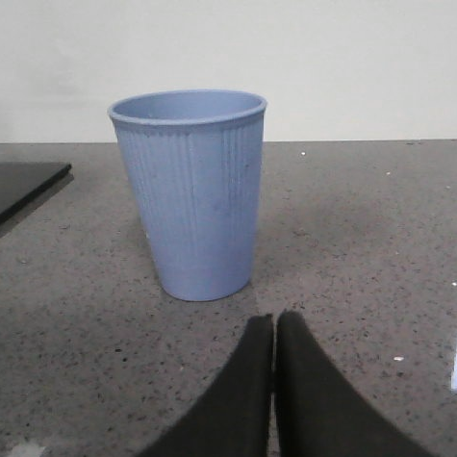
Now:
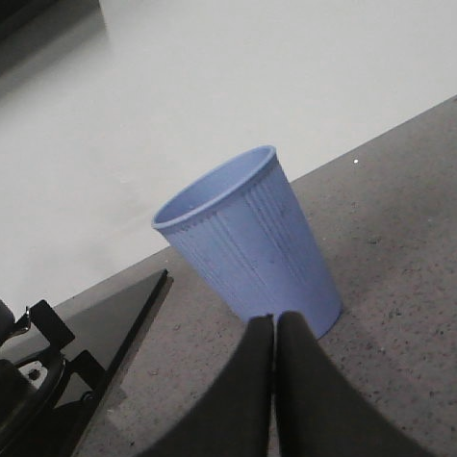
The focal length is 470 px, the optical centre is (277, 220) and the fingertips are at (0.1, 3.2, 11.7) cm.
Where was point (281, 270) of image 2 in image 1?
[219, 220]
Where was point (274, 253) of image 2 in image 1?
[221, 201]
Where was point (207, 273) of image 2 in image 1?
[144, 188]
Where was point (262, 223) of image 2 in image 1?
[225, 167]
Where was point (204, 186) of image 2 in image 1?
[172, 101]
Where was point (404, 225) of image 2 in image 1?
[331, 231]
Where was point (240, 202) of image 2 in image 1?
[215, 136]
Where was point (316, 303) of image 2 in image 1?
[232, 266]
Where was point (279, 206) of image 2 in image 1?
[247, 159]
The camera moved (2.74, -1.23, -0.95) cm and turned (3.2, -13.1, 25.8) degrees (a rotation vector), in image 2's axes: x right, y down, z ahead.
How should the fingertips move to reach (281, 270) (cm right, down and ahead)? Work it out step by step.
Same point in image 1: (219, 220)
Lens distortion: small
Corrected for the turn = (219, 220) rotated by (-3.2, 13.1, -25.8) degrees = (335, 247)
Disparity in x = 335 - 281 = 54 px
Pixels from centre = 335 - 277 = 58 px
Depth = (focal length * move right - pixels from centre * move ahead) / disparity = (470 * 2.74 - 58 * (-0.95)) / 54 = (1287.8 - (-55.1)) / 54 = 1342.9 / 54 = 24.9 cm
Right of the camera = (x - centre x) * depth / focal length = (281 - 277) * 24.9 / 470 = 0.2 cm
Down from the camera = (y - centre y) * depth / focal length = (270 - 220) * 24.9 / 470 = 2.6 cm
From the fingertips = (right, down, depth) - fingertips = (0.2, 2.6, 24.9) - (0.1, 3.2, 11.7) = (0.1, -0.6, 13.2) cm
Would closing now pinch that exact spot? no
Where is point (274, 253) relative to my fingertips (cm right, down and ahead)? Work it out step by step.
Same point in image 1: (221, 201)
Lens distortion: small
Corrected for the turn = (221, 201) rotated by (-3.2, 13.1, -25.8) degrees = (329, 229)
Disparity in x = 329 - 274 = 55 px
Pixels from centre = 329 - 277 = 52 px
Depth = (focal length * move right - pixels from centre * move ahead) / disparity = (470 * 2.74 - 52 * (-0.95)) / 55 = (1287.8 - (-49.4)) / 55 = 1337.2 / 55 = 24.3 cm
Right of the camera = (x - centre x) * depth / focal length = (274 - 277) * 24.3 / 470 = -0.2 cm
Down from the camera = (y - centre y) * depth / focal length = (253 - 220) * 24.3 / 470 = 1.7 cm
From the fingertips = (right, down, depth) - fingertips = (-0.2, 1.7, 24.3) - (0.1, 3.2, 11.7) = (-0.3, -1.5, 12.6) cm
Would closing now pinch that exact spot? no
